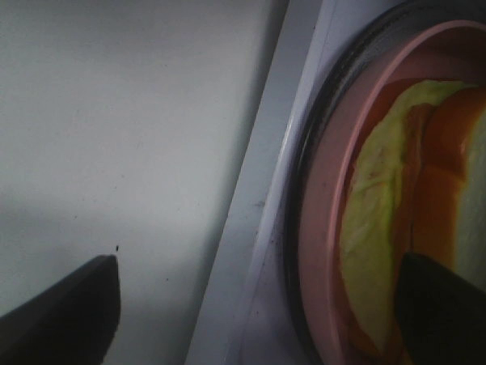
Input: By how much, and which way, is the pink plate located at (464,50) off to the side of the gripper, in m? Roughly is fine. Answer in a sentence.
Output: The side-to-side move that centers the gripper on the pink plate located at (464,50) is 0.11 metres right.
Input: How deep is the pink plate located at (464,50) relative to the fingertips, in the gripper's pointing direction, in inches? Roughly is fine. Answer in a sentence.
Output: The along-axis distance from the fingertips to the pink plate located at (464,50) works out to 5 inches.
